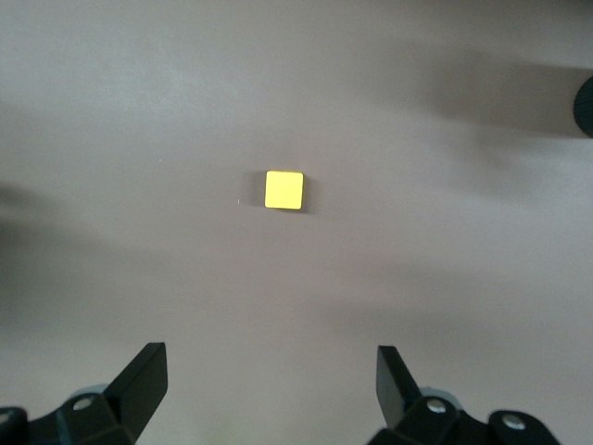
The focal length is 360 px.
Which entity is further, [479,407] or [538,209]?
[479,407]

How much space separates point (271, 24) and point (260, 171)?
205mm

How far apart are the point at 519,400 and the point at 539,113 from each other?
1.509 feet

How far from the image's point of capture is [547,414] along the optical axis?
0.594 meters

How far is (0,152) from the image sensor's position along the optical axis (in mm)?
528

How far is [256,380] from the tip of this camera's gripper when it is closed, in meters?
0.473

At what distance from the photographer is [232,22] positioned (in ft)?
1.632

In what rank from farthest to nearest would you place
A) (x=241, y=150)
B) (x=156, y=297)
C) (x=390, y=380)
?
(x=156, y=297), (x=241, y=150), (x=390, y=380)

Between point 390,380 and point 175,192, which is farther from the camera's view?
point 175,192

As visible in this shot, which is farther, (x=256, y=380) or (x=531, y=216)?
(x=256, y=380)

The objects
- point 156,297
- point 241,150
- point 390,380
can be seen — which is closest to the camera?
point 390,380

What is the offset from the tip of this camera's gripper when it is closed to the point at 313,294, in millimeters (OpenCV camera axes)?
(34, 51, 400)

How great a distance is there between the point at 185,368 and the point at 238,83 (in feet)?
1.495

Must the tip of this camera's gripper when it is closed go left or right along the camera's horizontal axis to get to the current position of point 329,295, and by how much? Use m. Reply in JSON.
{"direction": "right", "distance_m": 0.059}

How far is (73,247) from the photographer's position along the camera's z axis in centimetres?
55.2

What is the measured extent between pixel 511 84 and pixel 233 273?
1.629ft

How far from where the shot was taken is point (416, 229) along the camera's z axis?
21.51 inches

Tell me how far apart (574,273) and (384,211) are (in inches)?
12.45

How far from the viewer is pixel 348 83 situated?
511 millimetres

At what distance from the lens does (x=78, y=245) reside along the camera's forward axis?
21.73 inches

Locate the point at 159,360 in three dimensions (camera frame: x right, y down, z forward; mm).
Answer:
(-56, 55, 144)

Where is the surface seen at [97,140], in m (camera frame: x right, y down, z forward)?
(-0.297, -0.123, 0.525)

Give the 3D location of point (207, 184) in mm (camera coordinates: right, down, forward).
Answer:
(-137, -60, 536)

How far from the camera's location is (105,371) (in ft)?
1.930

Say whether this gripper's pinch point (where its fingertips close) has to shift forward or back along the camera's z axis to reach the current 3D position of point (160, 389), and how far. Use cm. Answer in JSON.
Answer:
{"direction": "back", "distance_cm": 1.8}

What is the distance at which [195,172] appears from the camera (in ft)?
1.751

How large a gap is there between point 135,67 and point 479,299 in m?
0.625
